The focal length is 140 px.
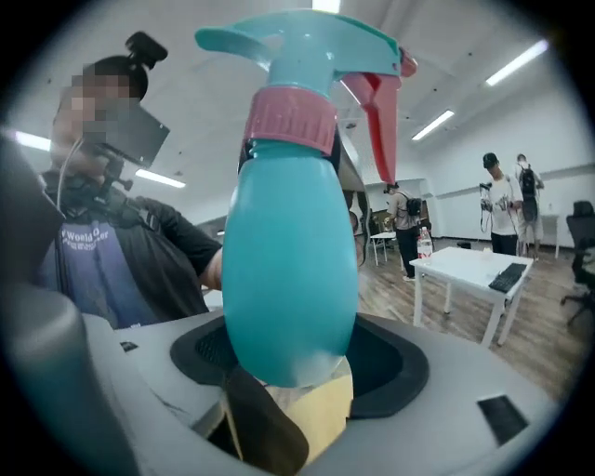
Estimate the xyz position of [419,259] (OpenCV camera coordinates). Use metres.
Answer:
(1.170, 0.207, 1.056)

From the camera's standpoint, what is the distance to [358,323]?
8.6 cm

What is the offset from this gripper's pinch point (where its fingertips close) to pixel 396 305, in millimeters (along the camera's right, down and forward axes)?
(1512, 950, 1594)

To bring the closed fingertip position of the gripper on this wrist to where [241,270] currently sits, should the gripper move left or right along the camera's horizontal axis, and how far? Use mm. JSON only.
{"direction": "left", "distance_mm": 25}

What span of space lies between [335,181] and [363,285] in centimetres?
305.2

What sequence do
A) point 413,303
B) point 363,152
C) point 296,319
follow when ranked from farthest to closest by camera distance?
point 363,152 > point 413,303 > point 296,319

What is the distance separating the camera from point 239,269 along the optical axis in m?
0.081

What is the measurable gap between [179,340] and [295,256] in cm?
11.2

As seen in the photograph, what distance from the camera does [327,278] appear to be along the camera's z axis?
0.081 meters

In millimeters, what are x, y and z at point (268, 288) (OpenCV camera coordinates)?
(-16, 30, 79)

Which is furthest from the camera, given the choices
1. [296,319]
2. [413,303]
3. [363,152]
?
[363,152]

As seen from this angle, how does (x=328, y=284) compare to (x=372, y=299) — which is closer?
(x=328, y=284)

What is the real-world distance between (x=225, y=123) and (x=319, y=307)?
13.251 ft

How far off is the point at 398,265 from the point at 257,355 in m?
4.032

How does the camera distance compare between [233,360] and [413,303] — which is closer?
[233,360]

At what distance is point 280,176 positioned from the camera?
0.082 metres

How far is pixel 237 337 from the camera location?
8.1 centimetres

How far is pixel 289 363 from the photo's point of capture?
0.081 meters

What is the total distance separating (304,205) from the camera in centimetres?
8.0

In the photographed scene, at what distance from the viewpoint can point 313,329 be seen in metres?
0.080

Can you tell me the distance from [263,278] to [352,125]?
334.0 cm

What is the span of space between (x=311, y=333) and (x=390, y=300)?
2.507m

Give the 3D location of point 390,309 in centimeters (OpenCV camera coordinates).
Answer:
(137.3, 103.1, 167.7)

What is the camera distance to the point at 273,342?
80 millimetres

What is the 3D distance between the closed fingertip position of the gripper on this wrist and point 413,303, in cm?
244.3

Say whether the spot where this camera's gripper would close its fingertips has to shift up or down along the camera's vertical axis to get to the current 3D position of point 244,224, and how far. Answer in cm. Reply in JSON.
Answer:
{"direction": "up", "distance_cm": 6.1}
